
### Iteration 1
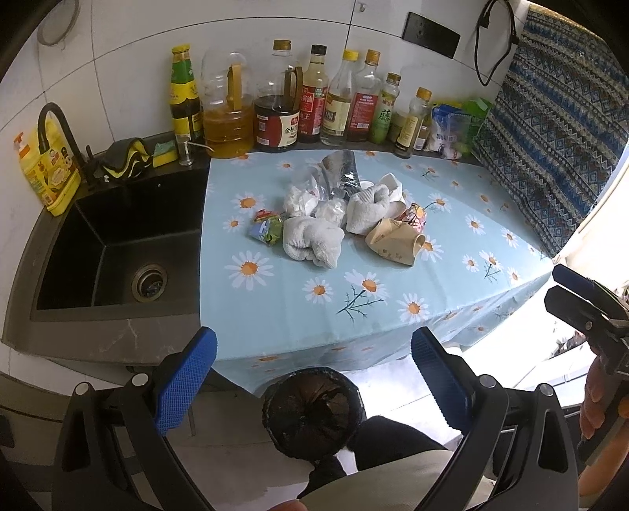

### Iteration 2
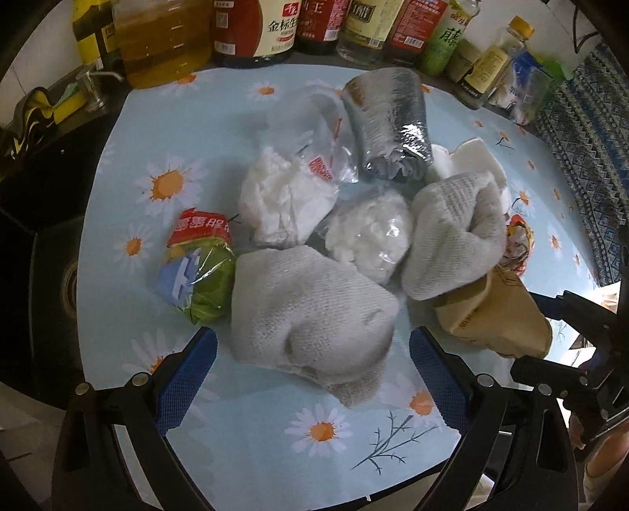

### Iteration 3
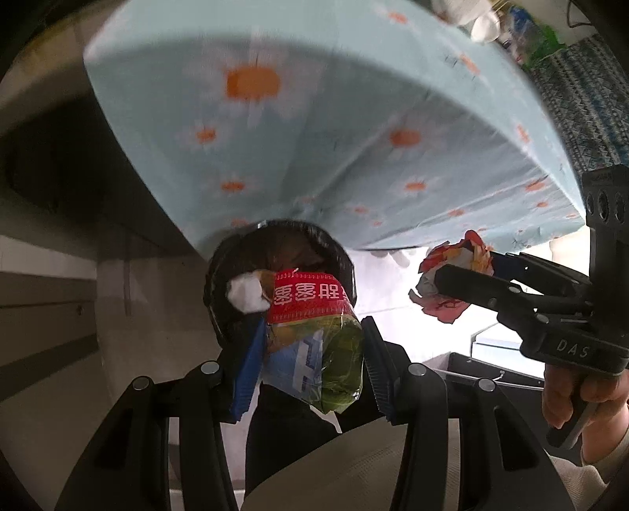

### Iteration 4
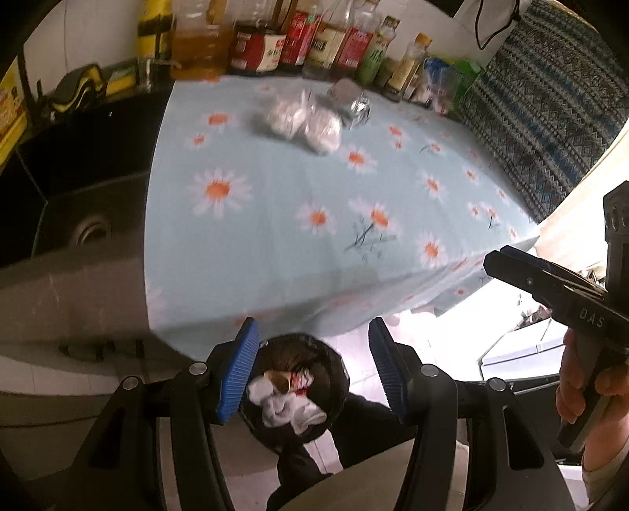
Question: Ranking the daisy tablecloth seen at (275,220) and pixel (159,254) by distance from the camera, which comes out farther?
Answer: Comparing the daisy tablecloth seen at (275,220) with pixel (159,254), the object at greater depth is the daisy tablecloth seen at (275,220).

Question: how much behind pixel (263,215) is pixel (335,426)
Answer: From the viewpoint, pixel (335,426) is farther than pixel (263,215) by approximately 25.7 cm.

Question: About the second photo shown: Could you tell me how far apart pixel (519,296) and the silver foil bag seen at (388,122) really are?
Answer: The vector from pixel (519,296) to the silver foil bag seen at (388,122) has a length of 15.1 cm.

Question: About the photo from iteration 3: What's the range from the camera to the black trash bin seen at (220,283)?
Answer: The black trash bin seen at (220,283) lies at roughly 37.3 cm from the camera.

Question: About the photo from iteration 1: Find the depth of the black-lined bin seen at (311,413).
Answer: The distance from the camera to the black-lined bin seen at (311,413) is 62.9 cm.

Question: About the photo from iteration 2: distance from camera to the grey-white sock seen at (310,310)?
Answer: From the lens, the grey-white sock seen at (310,310) is about 9.8 cm away.

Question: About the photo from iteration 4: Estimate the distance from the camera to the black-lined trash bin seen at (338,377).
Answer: The black-lined trash bin seen at (338,377) appears at a camera distance of 49.7 cm.

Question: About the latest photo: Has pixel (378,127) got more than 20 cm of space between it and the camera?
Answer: yes

